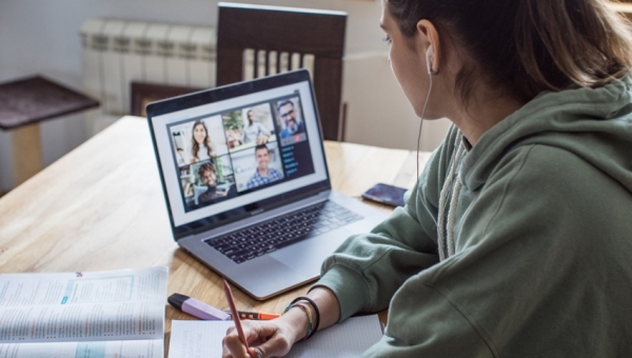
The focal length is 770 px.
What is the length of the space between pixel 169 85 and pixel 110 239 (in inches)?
61.7

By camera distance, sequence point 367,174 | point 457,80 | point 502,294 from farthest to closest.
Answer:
point 367,174, point 457,80, point 502,294

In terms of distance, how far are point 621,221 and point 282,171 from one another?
0.76 meters

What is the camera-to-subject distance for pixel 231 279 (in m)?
1.18

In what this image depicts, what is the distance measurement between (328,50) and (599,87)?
1.07 m

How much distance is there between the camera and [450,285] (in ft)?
2.61

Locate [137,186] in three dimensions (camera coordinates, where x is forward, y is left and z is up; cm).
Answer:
(153, 36, -2)

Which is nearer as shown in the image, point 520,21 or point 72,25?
point 520,21

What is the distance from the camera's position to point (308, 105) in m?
1.46

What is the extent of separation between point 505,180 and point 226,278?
55cm

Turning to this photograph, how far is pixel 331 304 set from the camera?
1.08 meters

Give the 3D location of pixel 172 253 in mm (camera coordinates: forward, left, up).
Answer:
(1278, 240, -124)

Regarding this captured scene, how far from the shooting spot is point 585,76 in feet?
2.80

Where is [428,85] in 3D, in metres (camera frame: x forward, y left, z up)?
(0.96, -0.14, 0.12)

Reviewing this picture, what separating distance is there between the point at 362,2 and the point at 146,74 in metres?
0.83

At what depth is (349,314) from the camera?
3.61ft

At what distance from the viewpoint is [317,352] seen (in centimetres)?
103

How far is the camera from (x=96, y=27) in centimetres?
279

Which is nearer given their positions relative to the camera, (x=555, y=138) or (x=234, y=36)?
(x=555, y=138)

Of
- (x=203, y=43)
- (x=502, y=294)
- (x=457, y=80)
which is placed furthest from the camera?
(x=203, y=43)

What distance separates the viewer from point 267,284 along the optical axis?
117 cm

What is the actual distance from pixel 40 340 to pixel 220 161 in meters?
0.45
